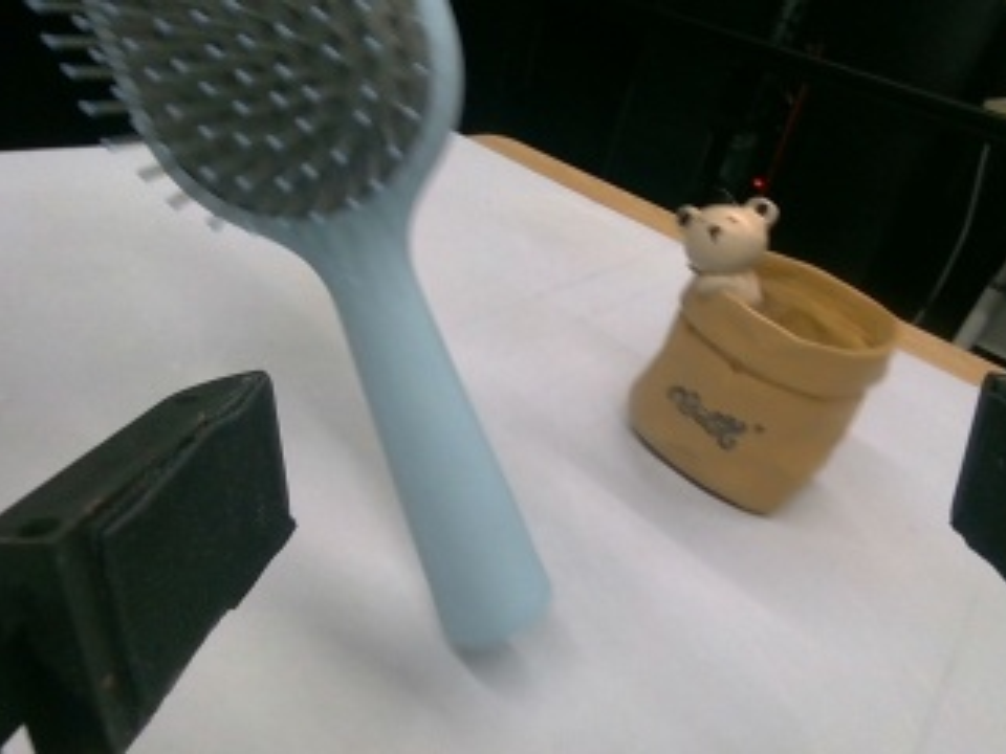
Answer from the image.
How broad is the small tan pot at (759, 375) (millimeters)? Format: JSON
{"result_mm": 72}
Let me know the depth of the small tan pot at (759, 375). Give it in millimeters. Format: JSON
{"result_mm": 234}
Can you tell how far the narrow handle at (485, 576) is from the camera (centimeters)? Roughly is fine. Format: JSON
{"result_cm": 17}
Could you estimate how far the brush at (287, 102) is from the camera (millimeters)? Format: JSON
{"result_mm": 140}
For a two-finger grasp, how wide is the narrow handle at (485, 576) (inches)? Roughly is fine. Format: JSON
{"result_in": 1}
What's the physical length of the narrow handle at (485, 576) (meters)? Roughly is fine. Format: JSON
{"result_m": 0.10}
